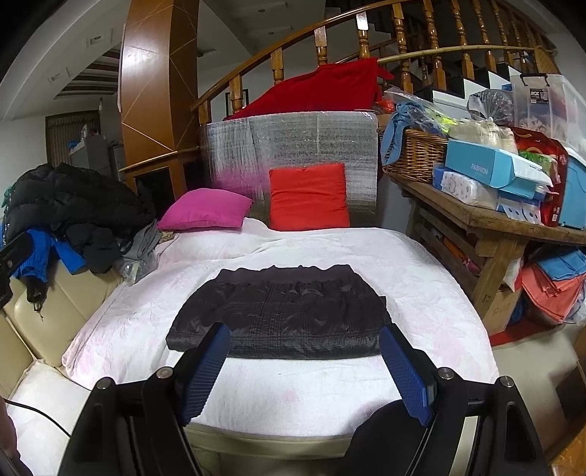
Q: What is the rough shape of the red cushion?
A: Square
Q: Could you estimate how far the dark quilted jacket at <282, 316> is from the camera, in inches? Digits only.
A: 18.7
Q: Could you check if the spot at <178, 97> is closer to the camera than 20 inches? Answer yes or no.
A: No.
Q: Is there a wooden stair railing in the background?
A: Yes, there is
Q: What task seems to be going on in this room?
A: Folding or laying out clothing
Q: What is the distance between the camera and the red cushion at <309, 198>, in inches? Digits only.
A: 45.3
Q: What distance is the spot at <282, 396> from the camera at, in inches? Digits only.
A: 14.6
